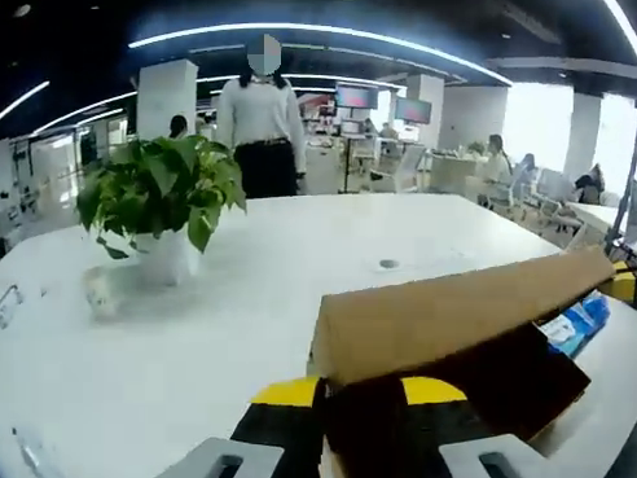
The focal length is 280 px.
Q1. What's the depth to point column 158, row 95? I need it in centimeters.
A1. About 398.8 centimeters

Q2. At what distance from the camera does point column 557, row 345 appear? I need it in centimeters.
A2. About 28.3 centimeters

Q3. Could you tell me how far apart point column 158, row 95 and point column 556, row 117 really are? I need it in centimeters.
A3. About 734.9 centimeters

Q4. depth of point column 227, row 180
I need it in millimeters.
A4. About 538 millimeters

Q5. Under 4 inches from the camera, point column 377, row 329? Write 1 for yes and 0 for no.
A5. 0

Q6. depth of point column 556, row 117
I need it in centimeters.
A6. About 317.9 centimeters

